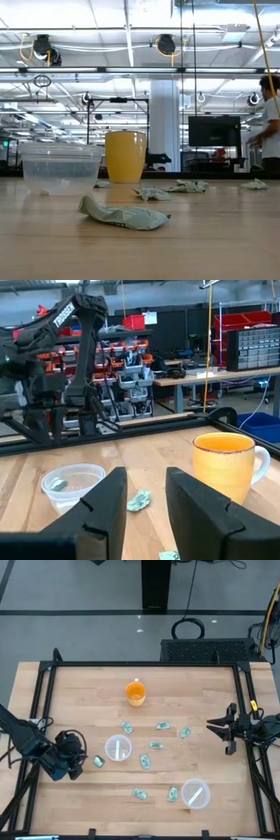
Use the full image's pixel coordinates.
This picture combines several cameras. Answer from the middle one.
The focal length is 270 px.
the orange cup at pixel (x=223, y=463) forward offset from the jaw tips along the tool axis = 234 mm.
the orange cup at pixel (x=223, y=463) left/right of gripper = Right.
